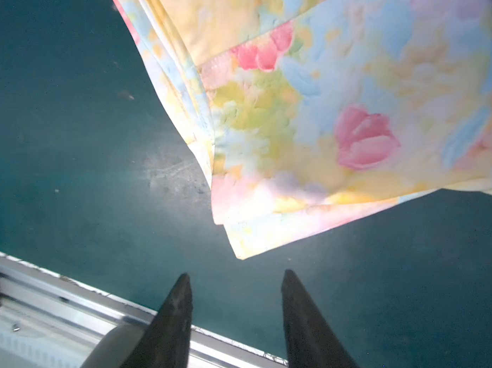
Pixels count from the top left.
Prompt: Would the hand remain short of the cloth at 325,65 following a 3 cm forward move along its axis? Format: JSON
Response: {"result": true}

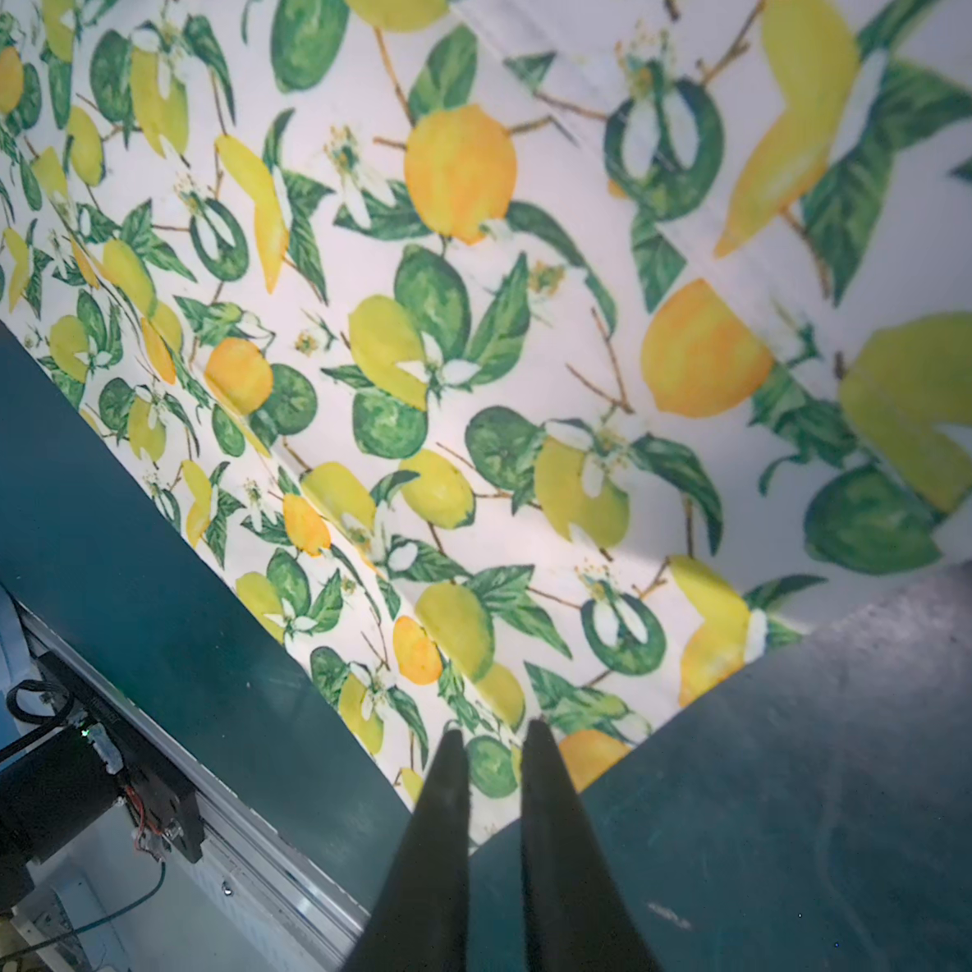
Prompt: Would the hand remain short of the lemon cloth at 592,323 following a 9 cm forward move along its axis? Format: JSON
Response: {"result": false}

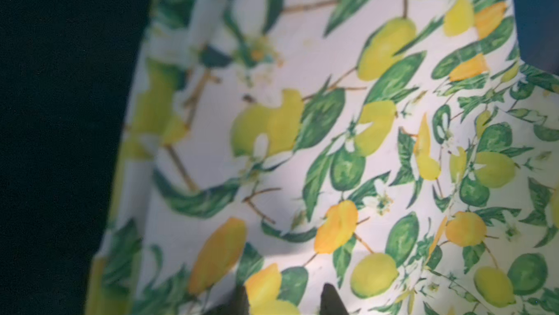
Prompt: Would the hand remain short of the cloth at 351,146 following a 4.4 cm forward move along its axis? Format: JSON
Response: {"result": false}

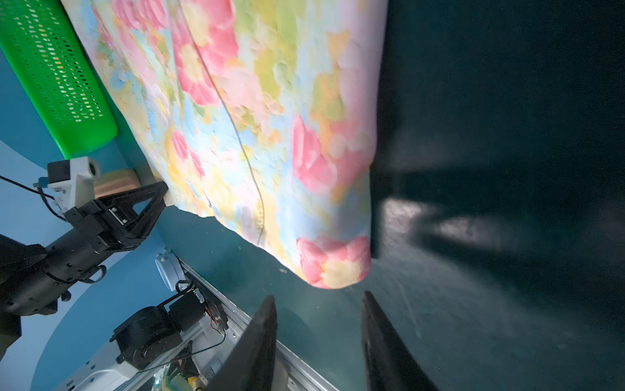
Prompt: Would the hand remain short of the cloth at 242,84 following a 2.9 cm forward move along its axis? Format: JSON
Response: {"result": true}

